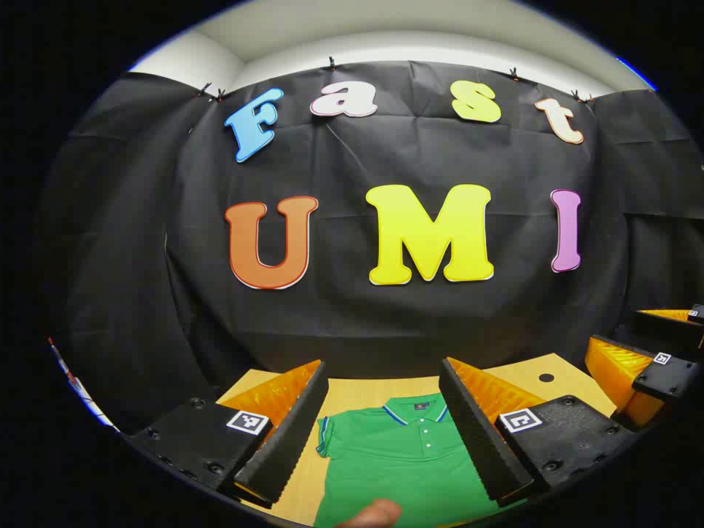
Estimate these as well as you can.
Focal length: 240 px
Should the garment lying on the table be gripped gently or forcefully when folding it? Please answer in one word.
Gently
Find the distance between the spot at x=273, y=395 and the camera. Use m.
approx. 0.098 metres
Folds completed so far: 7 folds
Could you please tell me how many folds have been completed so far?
So far, 7 folds have been completed.
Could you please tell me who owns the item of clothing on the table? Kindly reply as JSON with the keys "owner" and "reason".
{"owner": null, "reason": "The photo does not show who owns it, so I cannot tell."}
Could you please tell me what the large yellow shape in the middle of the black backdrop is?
A letter M
